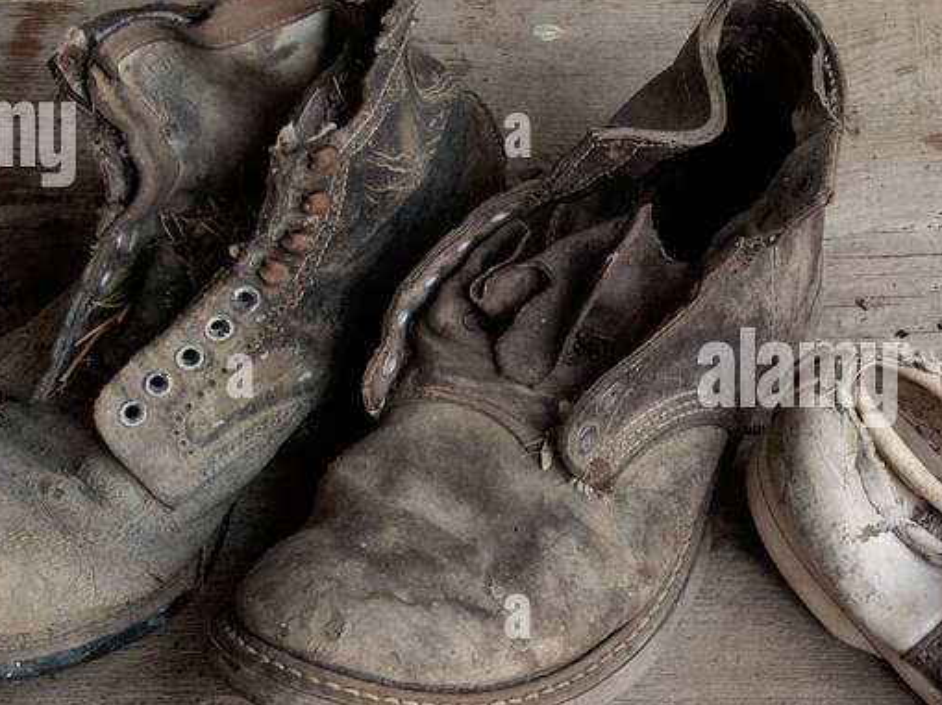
- Which of the shoe heel seen at <796, 559> and the point at <8, 217> is the camera farther from?
Options: the point at <8, 217> | the shoe heel seen at <796, 559>
- the point at <8, 217>
- What's the camera depth reading for the old leather boot seen at <554, 415>?
Options: 15 in | 44 in | 26 in | 9 in
- 26 in
- Say the depth of the point at <744, 687>.
Options: 16 in | 26 in
- 26 in
- Need depth of the point at <332, 293> from the camera.
Options: 124 in | 27 in | 75 in | 45 in
- 27 in
- So how far is the shoe heel seen at <796, 559> from the old leather boot seen at <554, 415>?
Options: 2 in | 3 in | 7 in | 5 in
- 3 in
- What's the range from the camera to the point at <613, 198>?
Options: 132 in | 60 in | 28 in | 290 in
- 28 in
